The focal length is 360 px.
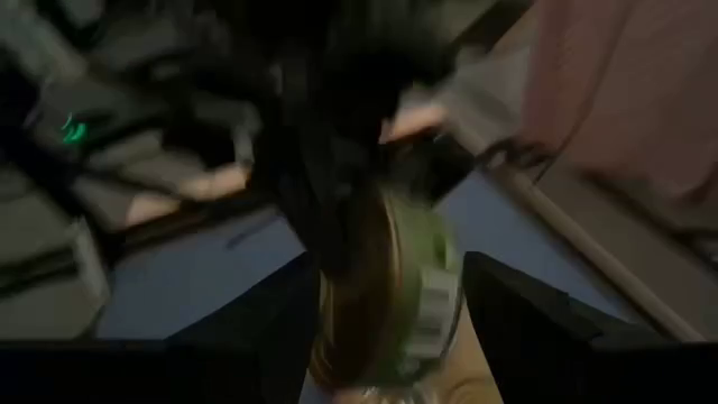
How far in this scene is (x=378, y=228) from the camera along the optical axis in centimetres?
16.0

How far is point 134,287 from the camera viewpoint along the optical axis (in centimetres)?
61.7

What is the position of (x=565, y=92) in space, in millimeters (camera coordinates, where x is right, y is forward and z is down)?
(922, 1636, -501)

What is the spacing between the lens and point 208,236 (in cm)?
68.4

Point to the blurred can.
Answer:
(392, 297)

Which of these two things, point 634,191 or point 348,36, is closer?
point 348,36

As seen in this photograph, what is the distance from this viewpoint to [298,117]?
0.179 meters

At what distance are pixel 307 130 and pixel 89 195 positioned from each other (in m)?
0.629

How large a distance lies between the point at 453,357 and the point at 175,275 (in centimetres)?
47.7

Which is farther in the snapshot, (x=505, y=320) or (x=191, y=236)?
(x=191, y=236)

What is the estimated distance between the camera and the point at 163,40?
43.58 inches

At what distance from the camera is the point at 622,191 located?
1.676 m

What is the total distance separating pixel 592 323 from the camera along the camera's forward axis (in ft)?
0.209

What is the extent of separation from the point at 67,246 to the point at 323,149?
782 millimetres

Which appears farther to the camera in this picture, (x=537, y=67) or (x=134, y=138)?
(x=537, y=67)

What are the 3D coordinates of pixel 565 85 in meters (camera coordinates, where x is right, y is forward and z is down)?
(0.913, 1.620, -0.527)

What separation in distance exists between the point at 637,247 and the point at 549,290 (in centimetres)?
174.3

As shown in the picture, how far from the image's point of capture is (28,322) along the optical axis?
0.596 metres
